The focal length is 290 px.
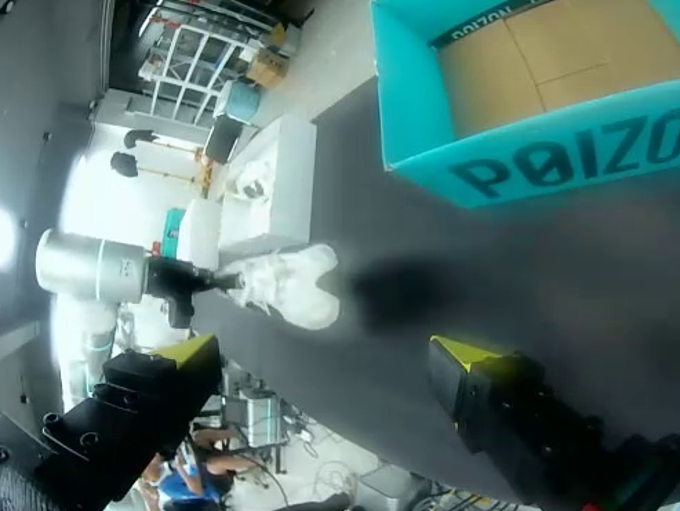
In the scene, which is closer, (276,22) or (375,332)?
(375,332)

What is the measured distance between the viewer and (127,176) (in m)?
3.494

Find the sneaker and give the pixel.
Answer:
(288, 289)

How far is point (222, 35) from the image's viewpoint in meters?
2.322

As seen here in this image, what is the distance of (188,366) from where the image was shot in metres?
0.083

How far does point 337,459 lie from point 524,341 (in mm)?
1753

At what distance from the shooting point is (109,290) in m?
0.334

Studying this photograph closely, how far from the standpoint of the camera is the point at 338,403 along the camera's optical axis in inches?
19.56

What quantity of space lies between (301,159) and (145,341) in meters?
4.186

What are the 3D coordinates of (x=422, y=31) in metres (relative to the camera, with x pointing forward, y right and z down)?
(0.340, 0.135, -0.344)

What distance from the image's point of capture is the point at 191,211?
3.834 feet

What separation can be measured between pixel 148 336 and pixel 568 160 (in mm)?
4632

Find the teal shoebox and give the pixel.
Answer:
(585, 142)

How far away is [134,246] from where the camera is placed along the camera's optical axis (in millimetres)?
377

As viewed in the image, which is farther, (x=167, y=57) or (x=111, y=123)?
(x=111, y=123)

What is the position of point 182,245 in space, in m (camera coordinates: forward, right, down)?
(1.244, -0.747, -0.039)

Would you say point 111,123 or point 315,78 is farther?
point 111,123

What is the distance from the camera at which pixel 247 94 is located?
10.540ft

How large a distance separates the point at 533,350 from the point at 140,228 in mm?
4696
